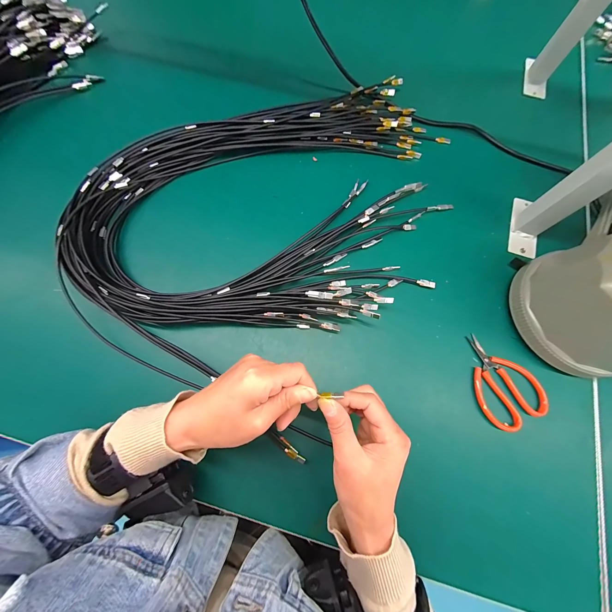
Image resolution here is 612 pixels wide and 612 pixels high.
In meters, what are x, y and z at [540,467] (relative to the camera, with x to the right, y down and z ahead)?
(0.272, 0.188, 0.305)

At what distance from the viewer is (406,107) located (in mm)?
453

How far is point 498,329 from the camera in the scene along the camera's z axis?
34.9cm

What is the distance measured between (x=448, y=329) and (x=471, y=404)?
9.4cm

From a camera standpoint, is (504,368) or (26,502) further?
(504,368)

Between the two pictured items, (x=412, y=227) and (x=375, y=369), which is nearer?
(x=375, y=369)

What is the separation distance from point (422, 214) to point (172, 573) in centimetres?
47.8

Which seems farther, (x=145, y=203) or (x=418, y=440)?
(x=145, y=203)

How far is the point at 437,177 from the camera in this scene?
1.381 feet

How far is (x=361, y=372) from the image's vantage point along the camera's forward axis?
1.093 feet

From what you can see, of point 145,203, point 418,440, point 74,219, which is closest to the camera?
point 418,440

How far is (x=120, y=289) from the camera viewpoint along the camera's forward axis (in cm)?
33.3

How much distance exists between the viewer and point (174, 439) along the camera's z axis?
0.21 metres

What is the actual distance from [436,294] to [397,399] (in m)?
0.15

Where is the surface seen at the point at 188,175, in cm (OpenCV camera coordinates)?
(-18.5, -20.6, 41.3)

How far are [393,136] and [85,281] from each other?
1.632 feet

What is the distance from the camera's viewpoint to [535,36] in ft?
1.68

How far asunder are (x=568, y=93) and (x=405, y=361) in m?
0.60

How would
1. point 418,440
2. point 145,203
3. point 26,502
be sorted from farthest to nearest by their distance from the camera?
point 145,203 > point 418,440 > point 26,502

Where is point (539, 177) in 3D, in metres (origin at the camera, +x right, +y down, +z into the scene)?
(0.373, -0.205, 0.420)

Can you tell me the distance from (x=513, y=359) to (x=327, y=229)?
301mm

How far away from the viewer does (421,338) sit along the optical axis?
34.8 cm

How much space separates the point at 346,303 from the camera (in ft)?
1.07
